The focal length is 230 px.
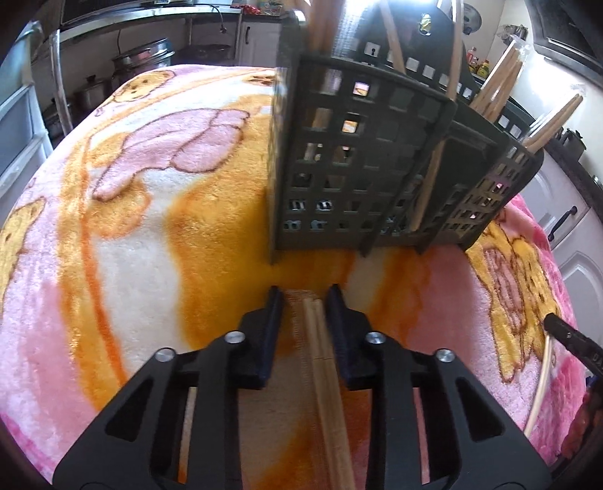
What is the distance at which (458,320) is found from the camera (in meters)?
0.13

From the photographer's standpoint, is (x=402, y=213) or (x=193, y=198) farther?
(x=193, y=198)

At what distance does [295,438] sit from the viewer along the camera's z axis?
3.03 inches

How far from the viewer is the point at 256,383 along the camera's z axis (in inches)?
2.54

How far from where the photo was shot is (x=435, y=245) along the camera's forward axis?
16.4 cm

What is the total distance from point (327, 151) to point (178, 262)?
0.10m

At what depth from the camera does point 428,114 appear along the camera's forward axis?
2.72 inches

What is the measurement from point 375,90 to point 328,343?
10.9 centimetres

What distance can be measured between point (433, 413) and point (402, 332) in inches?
2.87

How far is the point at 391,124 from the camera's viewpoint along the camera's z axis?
7.4 cm

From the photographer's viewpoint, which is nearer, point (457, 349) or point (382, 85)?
point (382, 85)

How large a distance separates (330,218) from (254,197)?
0.219 ft

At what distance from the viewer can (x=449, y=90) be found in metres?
0.10

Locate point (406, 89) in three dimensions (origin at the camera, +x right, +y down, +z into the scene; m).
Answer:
(0.036, -0.052, 0.061)

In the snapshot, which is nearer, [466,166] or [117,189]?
[466,166]

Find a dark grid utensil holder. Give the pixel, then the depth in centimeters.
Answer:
(381, 161), 8.9 centimeters

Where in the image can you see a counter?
[580, 168]

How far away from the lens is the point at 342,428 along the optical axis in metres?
0.08

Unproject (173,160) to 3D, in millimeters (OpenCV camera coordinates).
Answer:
(-111, -70, 172)
